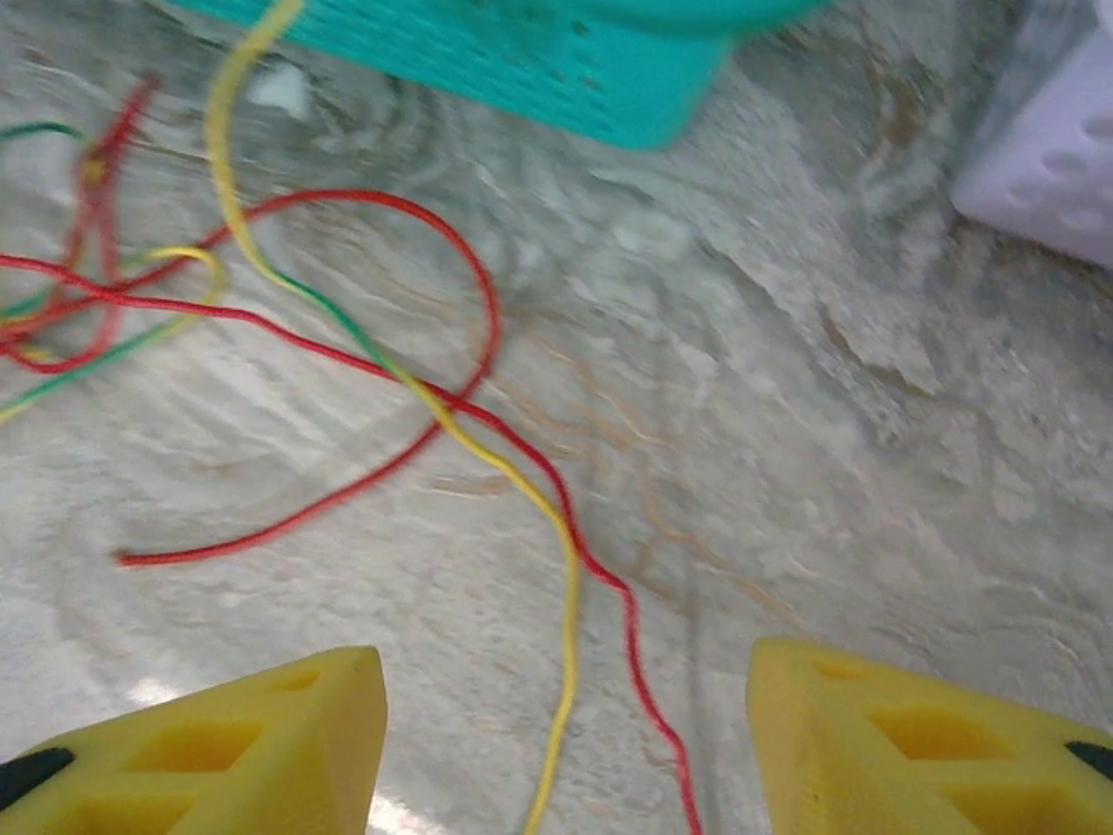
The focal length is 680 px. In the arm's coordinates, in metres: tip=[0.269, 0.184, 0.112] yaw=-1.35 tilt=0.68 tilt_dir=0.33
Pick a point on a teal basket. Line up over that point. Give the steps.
Teal basket: at (613, 70)
Going straight down, the gripper lands at: (598, 626)
Gap right in the picture: about 0.011 m
Gap up in the picture: about 0.125 m
Picture right, in the arm's axes = (cos(yaw), sin(yaw)) = (cos(-1.35), sin(-1.35)) = (0.219, -0.976)
Picture up, in the arm's axes = (-sin(yaw), cos(yaw)) = (0.976, 0.219)
Move = gap right * picture right + gap up * picture up = 0.011 * (0.219, -0.976) + 0.125 * (0.976, 0.219) = (0.124, 0.017) m
Target = tip + move = (0.269, 0.184) + (0.124, 0.017) = (0.393, 0.201) m
Length of the move = sqrt(0.124^2 + 0.017^2) = 0.125 m
Lined up to begin with (within 0.02 m)? 0.125 >= 0.02, so no
